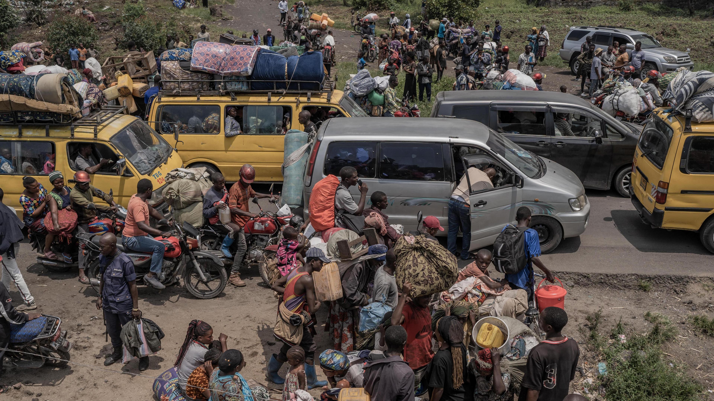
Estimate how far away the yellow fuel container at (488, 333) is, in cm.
501.2
